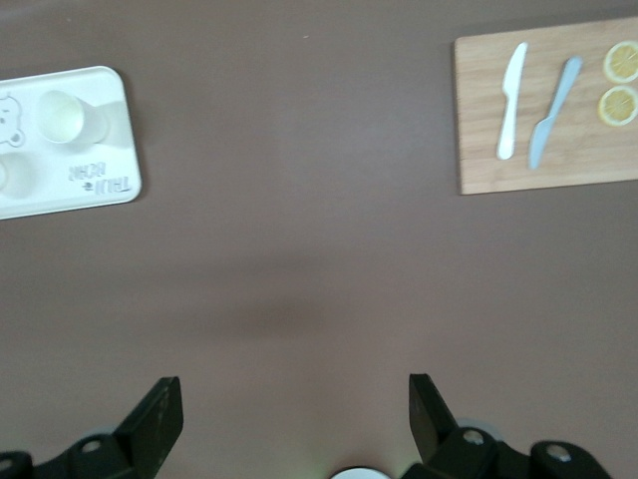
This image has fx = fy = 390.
- Need depth of the spot at pixel (386,219) from the camera.
- 64 centimetres
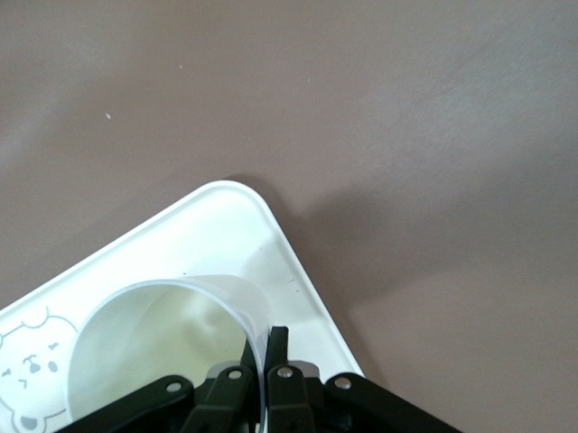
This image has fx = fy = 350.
- Need depth of the spot at pixel (125,182) from the camera.
- 25 centimetres
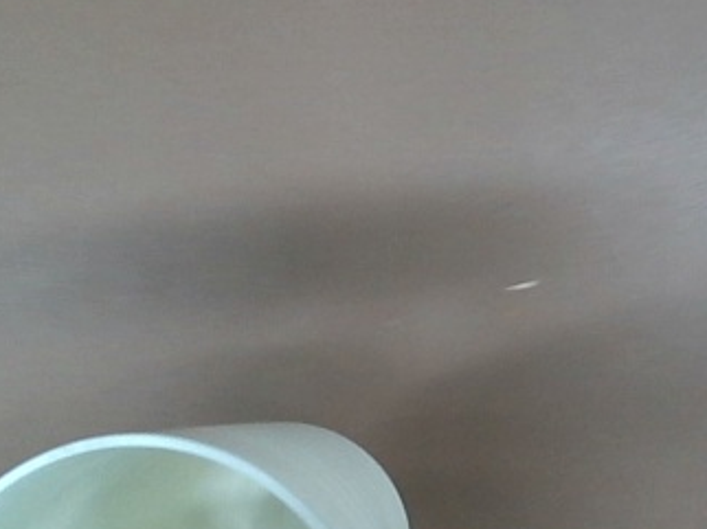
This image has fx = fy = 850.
- Need depth of the spot at pixel (110,12) from the camera.
- 26 centimetres
